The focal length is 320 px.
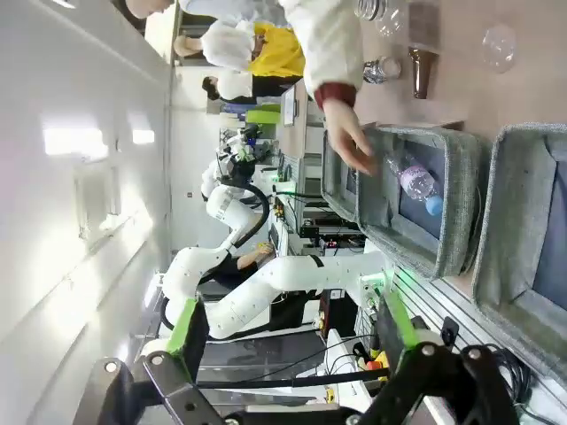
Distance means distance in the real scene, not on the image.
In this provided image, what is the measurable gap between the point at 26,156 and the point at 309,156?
7.444ft

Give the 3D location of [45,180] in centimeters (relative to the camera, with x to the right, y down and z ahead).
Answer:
(-194.3, -31.6, 209.8)

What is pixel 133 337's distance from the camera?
374.2 centimetres

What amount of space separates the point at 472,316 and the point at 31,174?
2.741 metres

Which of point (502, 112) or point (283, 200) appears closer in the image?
point (502, 112)

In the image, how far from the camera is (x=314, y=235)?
2.695 m

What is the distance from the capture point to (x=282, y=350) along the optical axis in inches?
154.12

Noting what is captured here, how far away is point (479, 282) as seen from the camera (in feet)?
1.106

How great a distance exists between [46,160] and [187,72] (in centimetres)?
394.9

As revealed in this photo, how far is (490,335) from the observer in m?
0.535

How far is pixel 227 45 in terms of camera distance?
87.80 inches

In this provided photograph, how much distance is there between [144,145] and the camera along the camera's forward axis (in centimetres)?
447.0

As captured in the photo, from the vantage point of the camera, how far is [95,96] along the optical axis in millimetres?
2835

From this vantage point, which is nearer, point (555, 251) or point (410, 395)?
point (410, 395)

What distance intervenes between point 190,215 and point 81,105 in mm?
3206

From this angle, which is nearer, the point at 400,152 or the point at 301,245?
the point at 400,152

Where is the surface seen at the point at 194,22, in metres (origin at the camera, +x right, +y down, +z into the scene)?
(-1.608, -3.529, 4.869)

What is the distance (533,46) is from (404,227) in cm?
44.3

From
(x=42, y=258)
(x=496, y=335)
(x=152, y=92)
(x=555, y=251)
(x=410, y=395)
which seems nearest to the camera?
(x=410, y=395)

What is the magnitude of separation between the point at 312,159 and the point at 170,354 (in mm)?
2533

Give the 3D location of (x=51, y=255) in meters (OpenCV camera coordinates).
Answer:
(-1.940, 0.306, 2.181)

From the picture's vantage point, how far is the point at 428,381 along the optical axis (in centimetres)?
8.1

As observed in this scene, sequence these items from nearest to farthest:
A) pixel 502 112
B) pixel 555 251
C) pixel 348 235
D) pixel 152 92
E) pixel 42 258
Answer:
pixel 555 251 < pixel 502 112 < pixel 42 258 < pixel 348 235 < pixel 152 92
